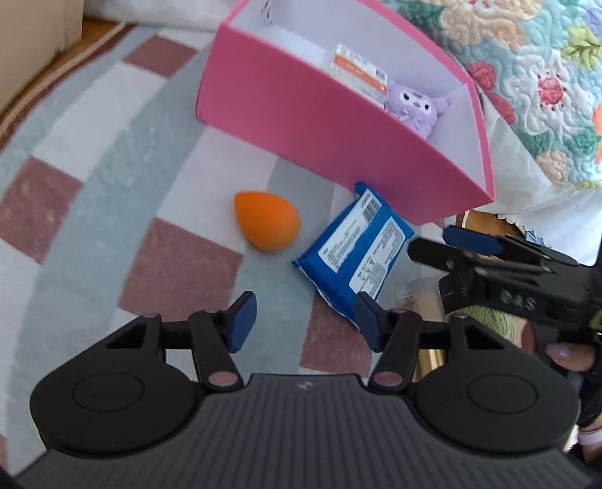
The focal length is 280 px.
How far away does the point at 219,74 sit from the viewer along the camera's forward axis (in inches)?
6.85

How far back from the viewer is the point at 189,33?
0.261 m

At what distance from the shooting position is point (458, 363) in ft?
0.207

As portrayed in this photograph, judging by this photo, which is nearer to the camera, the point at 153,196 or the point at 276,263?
the point at 153,196

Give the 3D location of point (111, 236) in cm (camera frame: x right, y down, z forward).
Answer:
(-13.2, -0.1, 16.3)

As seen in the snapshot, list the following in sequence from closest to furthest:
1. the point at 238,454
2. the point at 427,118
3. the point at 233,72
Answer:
the point at 238,454, the point at 233,72, the point at 427,118

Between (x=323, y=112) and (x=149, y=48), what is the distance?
0.223m

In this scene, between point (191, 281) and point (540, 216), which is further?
point (540, 216)

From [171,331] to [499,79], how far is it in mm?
437

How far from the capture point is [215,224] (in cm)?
20.7

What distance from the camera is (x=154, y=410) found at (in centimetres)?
4.7

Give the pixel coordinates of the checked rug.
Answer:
(112, 158)

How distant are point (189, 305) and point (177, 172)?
0.103m

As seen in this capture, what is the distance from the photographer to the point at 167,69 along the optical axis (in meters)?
0.230

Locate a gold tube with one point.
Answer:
(432, 361)

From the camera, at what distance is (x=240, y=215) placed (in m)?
0.202

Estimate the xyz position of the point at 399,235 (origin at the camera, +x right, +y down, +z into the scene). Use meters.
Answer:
(0.099, -0.003, 0.277)

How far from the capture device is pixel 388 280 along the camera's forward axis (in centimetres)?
27.6

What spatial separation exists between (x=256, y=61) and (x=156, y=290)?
16.7 cm

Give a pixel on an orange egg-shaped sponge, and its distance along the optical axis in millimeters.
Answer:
(268, 220), 196 millimeters
